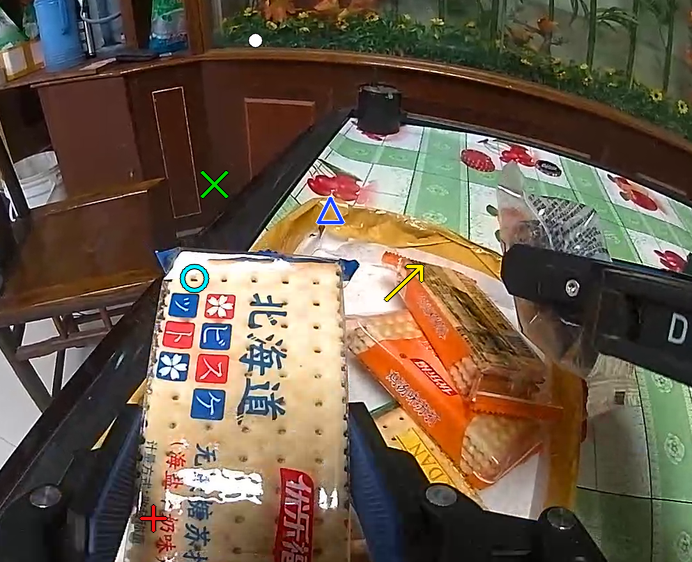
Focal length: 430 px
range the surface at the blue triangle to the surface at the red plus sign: 23.3 centimeters
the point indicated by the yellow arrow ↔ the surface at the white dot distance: 119.9 centimeters
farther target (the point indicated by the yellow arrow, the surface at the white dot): the surface at the white dot
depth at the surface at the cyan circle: 12.5 centimeters
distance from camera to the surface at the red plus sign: 8.2 centimeters
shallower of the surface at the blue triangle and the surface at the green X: the surface at the blue triangle
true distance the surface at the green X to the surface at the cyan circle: 143.5 centimeters
